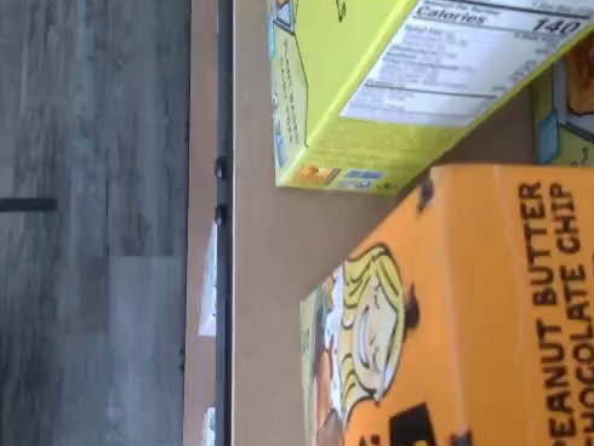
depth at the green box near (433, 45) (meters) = 0.17
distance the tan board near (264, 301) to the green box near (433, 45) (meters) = 0.12
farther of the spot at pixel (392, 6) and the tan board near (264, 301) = tan board near (264, 301)
